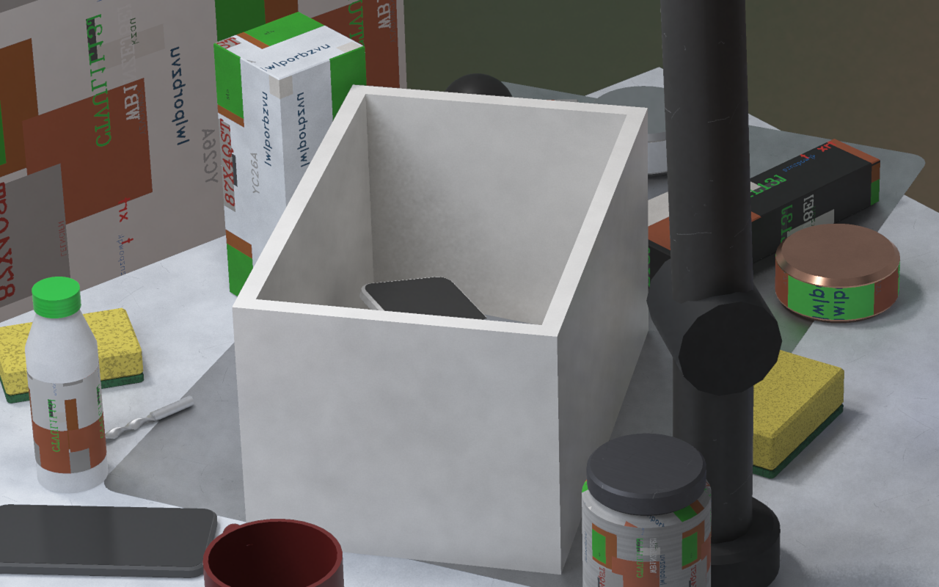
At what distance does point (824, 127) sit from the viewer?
4.901m

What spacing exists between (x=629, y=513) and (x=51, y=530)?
1.337 ft

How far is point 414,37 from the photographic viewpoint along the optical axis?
5153 mm

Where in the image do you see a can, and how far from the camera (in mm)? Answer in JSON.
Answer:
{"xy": [837, 273], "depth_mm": 2632}

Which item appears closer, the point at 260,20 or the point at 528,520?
the point at 528,520

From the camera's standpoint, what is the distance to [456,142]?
258.8cm

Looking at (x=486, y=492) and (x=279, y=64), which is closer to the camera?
(x=486, y=492)

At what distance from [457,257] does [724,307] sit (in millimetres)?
407

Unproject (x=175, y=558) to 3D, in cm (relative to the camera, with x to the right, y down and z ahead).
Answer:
(-18.2, 16.4, 240.1)

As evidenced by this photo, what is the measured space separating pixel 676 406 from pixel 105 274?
3.136ft

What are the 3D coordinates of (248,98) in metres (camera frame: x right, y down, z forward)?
(-0.148, -0.130, 2.594)

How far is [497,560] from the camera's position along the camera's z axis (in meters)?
2.394

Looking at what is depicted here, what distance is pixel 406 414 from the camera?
2355 millimetres

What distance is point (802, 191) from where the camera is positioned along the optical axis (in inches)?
107.61

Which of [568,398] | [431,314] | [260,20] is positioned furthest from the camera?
[260,20]

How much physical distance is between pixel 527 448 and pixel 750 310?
0.176 m

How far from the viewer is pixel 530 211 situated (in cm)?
260.2

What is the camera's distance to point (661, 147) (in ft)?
9.245

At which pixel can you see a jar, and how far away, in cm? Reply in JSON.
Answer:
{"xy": [646, 514], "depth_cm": 222.8}
